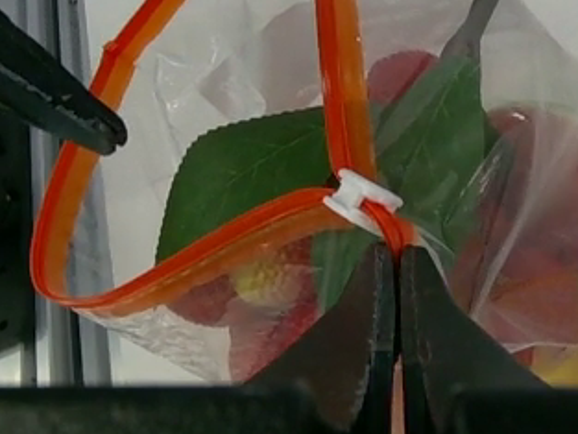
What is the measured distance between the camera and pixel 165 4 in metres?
0.242

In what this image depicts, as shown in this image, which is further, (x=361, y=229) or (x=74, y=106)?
(x=361, y=229)

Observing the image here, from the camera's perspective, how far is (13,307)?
0.475 meters

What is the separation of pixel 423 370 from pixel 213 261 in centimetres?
10.5

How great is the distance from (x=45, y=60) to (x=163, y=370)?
0.323 metres

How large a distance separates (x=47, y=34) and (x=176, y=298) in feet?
1.606

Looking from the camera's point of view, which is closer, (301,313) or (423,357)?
(423,357)

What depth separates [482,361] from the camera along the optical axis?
8.5 cm

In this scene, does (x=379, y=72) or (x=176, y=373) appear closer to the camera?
(x=379, y=72)

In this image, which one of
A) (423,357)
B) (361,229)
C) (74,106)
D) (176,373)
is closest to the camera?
(423,357)

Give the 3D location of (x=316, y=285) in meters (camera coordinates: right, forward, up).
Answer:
(0.007, 0.183, -0.017)

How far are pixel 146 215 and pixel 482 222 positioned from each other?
342 millimetres

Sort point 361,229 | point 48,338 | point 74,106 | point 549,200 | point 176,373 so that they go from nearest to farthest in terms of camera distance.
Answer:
point 74,106 → point 361,229 → point 549,200 → point 176,373 → point 48,338

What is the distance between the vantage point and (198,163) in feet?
0.666

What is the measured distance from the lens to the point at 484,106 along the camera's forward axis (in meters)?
0.184

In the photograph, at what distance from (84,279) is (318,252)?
1.085 feet

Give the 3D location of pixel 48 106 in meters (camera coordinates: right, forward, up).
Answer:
(-0.041, 0.133, 0.020)

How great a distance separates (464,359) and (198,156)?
131mm

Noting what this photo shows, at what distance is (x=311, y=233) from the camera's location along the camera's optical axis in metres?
0.172

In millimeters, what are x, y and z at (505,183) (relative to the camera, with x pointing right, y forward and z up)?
(55, 180, 8)

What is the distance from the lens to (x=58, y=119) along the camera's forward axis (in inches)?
5.31

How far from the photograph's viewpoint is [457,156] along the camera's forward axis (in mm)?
174

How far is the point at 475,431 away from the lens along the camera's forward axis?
3.4cm
